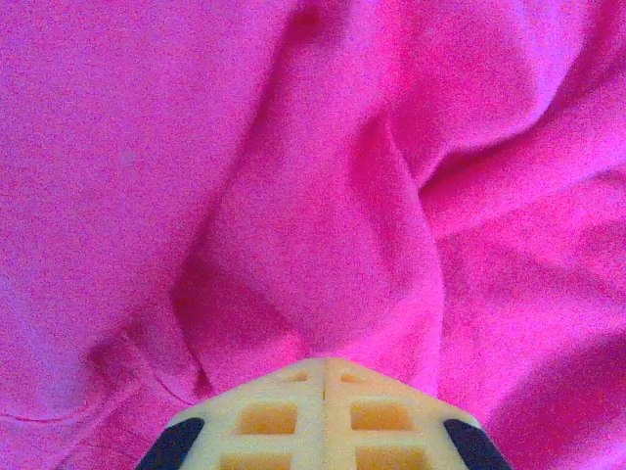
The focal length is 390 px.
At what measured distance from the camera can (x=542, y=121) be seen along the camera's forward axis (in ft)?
0.404

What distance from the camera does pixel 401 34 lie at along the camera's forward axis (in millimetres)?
104

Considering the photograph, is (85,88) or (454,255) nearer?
(85,88)

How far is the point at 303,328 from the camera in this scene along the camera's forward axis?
0.341 ft

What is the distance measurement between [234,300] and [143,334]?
0.083ft

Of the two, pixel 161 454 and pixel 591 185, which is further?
pixel 591 185

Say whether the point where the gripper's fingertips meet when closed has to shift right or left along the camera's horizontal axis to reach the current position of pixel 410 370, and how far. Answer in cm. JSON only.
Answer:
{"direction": "right", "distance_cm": 2.7}

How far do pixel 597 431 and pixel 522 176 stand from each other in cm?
10.7

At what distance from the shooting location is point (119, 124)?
0.088m

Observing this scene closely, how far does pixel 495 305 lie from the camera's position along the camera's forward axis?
14.3cm

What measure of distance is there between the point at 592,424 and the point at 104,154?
7.61 inches

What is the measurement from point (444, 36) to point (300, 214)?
0.063m

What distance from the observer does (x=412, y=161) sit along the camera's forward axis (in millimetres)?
112

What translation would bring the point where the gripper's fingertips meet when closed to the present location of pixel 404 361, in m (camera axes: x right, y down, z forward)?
(0.025, 0.004, 0.025)

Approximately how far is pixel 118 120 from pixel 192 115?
17 millimetres

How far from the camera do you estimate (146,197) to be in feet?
0.293

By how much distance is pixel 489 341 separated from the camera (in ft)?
0.474

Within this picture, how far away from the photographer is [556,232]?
14.7 cm

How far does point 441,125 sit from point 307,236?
1.98 inches

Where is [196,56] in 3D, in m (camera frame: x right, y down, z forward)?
(-0.028, -0.041, 0.088)

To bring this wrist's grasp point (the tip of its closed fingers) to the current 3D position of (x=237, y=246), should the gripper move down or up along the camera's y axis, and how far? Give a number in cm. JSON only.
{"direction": "up", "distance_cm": 3.2}

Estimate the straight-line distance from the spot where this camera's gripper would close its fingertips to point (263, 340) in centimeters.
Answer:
2.4

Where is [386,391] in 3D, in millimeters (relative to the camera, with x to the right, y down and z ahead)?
(13, 30, 73)

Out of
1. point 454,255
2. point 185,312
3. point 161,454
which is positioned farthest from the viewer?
point 454,255

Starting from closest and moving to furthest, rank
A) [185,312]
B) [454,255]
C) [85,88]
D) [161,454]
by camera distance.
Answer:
[161,454] < [85,88] < [185,312] < [454,255]

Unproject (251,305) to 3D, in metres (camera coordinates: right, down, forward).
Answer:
(-0.019, 0.020, 0.109)

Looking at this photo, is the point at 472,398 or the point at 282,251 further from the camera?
the point at 472,398
